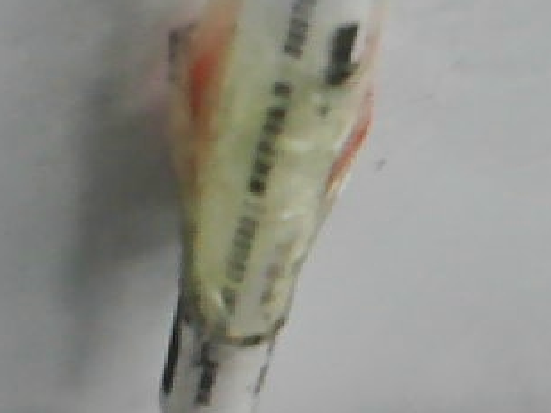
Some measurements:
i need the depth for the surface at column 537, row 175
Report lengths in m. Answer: 0.158 meters.
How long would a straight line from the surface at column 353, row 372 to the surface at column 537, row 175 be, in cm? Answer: 5.1 centimeters.
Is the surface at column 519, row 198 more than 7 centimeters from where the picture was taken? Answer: Yes.
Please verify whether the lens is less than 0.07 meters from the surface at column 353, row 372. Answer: No.
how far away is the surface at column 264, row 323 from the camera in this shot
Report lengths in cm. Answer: 11.4 centimeters.
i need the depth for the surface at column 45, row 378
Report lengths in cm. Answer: 14.1 centimeters.
